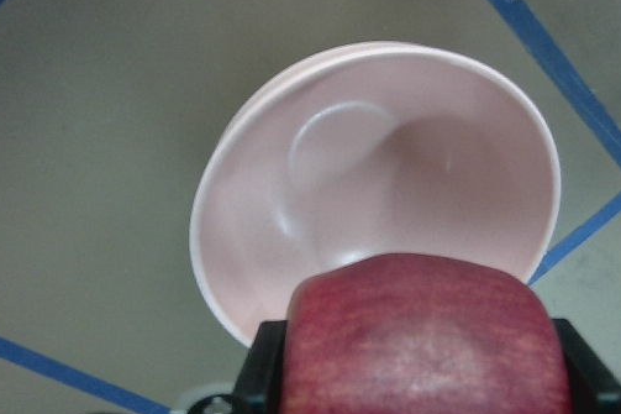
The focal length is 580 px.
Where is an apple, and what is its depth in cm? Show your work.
Location: (426, 393)
Edges: (283, 380), (567, 380)
Span in the image = 567 - 283 = 284 px
Actual span ≈ 6.1 cm
Depth = focal length * actual span / span in the image = 580 * 6.1 / 284 = 12.5 cm
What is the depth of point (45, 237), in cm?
21.9
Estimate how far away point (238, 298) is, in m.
0.207
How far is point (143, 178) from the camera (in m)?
0.216
